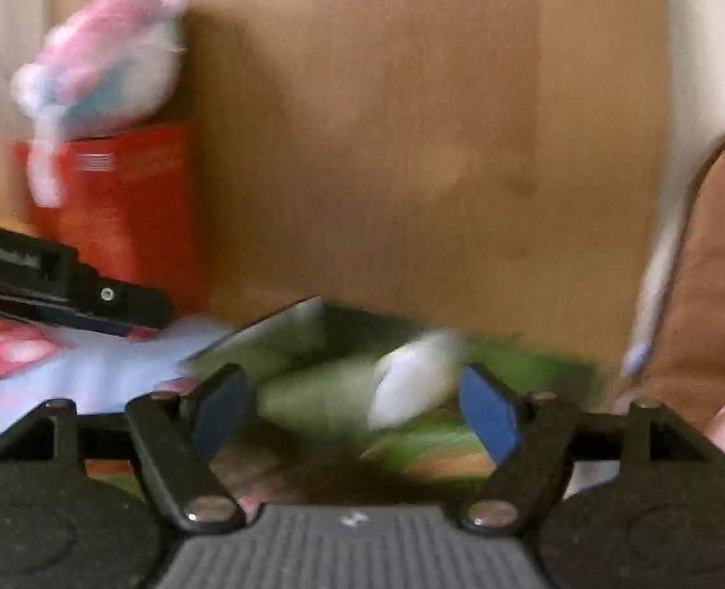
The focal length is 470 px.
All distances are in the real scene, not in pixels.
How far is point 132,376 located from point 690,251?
17.16 inches

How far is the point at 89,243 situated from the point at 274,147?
0.200 metres

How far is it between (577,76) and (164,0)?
1.172 ft

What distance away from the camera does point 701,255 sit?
27.4 centimetres

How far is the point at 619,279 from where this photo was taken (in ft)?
1.052

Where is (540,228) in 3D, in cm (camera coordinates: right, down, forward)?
(13.0, -4.7, 33.0)

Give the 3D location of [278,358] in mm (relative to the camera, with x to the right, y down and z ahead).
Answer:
(-51, 39, 284)

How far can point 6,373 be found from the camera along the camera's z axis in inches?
13.03

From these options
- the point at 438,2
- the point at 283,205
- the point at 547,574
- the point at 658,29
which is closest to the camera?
the point at 547,574

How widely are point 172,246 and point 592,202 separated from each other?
364 millimetres

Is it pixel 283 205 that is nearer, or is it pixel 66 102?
pixel 66 102

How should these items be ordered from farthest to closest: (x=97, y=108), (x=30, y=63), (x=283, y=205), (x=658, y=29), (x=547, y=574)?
(x=30, y=63)
(x=283, y=205)
(x=97, y=108)
(x=658, y=29)
(x=547, y=574)

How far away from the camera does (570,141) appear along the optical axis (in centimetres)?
28.8

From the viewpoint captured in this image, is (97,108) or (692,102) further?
(97,108)

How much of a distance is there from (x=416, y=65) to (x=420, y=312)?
0.670 feet

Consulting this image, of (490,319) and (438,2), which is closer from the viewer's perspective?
(438,2)

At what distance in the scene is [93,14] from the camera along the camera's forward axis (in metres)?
0.321

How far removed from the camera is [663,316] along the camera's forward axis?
0.306m

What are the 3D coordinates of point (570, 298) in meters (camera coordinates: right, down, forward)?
(0.161, 0.005, 0.346)

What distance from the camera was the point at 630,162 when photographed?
0.902 feet

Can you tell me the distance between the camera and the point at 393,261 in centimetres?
40.0

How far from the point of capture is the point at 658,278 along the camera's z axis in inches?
12.03

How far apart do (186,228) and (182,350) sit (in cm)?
12.1
